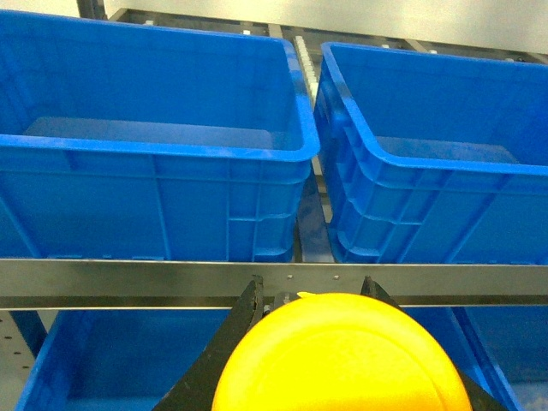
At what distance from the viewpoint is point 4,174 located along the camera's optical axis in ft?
0.912

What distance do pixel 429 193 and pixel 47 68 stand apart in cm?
56.2

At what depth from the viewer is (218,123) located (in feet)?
1.932

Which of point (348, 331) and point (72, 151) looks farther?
point (72, 151)

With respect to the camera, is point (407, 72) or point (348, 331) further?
point (407, 72)

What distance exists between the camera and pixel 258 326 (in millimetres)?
71

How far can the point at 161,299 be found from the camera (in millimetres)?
402

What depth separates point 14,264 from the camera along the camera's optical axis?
344 mm

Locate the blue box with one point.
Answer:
[155,145]

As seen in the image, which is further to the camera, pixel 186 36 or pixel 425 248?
pixel 186 36

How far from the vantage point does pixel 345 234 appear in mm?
408

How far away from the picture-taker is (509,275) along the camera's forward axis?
0.429 metres

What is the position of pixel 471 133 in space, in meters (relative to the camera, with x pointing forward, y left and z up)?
(0.656, -0.361, 0.158)

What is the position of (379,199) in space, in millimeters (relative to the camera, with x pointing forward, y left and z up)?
(338, -95, 15)

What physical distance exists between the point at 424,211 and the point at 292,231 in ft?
0.443

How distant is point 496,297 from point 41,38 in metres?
0.731

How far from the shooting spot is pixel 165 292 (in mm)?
395

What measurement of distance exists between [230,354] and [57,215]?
0.319 metres
